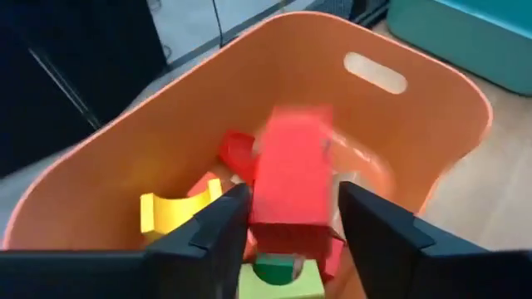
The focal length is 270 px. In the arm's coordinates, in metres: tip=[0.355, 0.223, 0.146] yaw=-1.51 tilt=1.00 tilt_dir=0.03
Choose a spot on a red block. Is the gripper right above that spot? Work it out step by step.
Red block: at (237, 157)
Where the gripper would land: (277, 268)
Gap right in the picture: about -0.034 m
Gap up in the picture: about 0.092 m
Picture right, in the arm's axes = (cos(yaw), sin(yaw)) = (cos(-1.51), sin(-1.51)) = (0.061, -0.998)
Picture up, in the arm's axes = (-sin(yaw), cos(yaw)) = (0.998, 0.061)
Move = gap right * picture right + gap up * picture up = -0.034 * (0.061, -0.998) + 0.092 * (0.998, 0.061) = (0.090, 0.040) m
Goal = tip + move = (0.355, 0.223) + (0.090, 0.040) = (0.445, 0.263) m
Distance to move = sqrt(0.090^2 + 0.040^2) = 0.098 m
Lined up (within 0.02 m)? 0.098 >= 0.02, so no
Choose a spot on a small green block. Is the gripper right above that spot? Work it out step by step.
Small green block: at (311, 286)
Where the gripper would land: (277, 268)
Gap right in the picture: about 0.024 m
Gap up in the picture: about -0.012 m
Picture right, in the arm's axes = (cos(yaw), sin(yaw)) = (cos(-1.51), sin(-1.51)) = (0.061, -0.998)
Picture up, in the arm's axes = (-sin(yaw), cos(yaw)) = (0.998, 0.061)
Move = gap right * picture right + gap up * picture up = 0.024 * (0.061, -0.998) + (-0.012) * (0.998, 0.061) = (-0.011, -0.025) m
Goal = tip + move = (0.355, 0.223) + (-0.011, -0.025) = (0.344, 0.198) m
Distance to move = sqrt((-0.011)^2 + (-0.025)^2) = 0.027 m
Lined up (within 0.02 m)? 0.027 >= 0.02, so no
